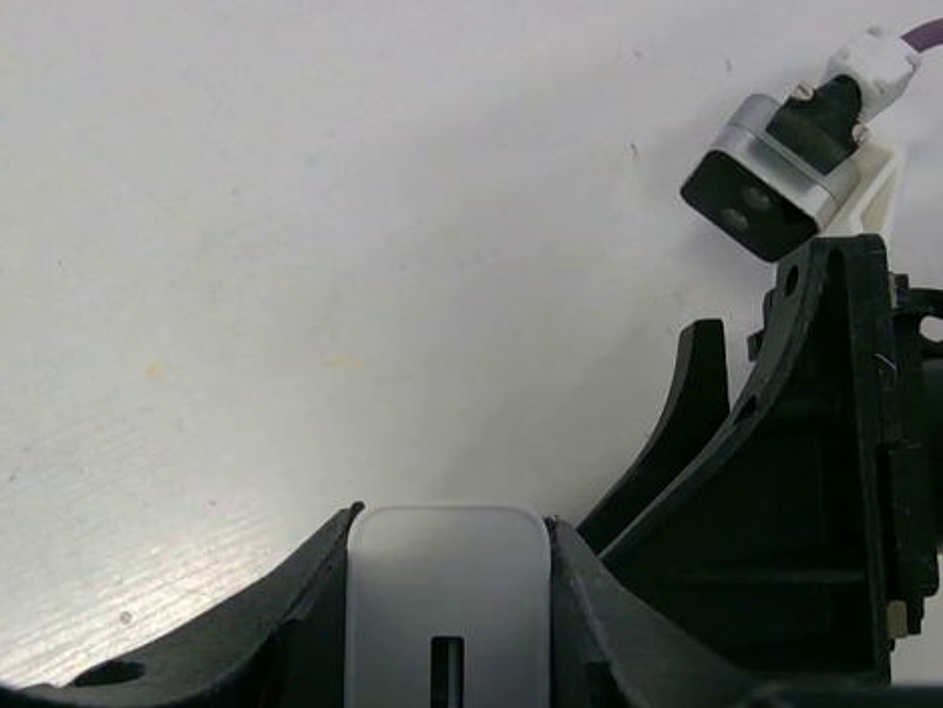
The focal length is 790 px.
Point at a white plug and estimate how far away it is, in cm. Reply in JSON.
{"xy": [879, 61], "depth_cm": 21.3}
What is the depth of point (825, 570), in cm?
18.3
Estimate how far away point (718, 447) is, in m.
0.185
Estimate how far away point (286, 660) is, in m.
0.085
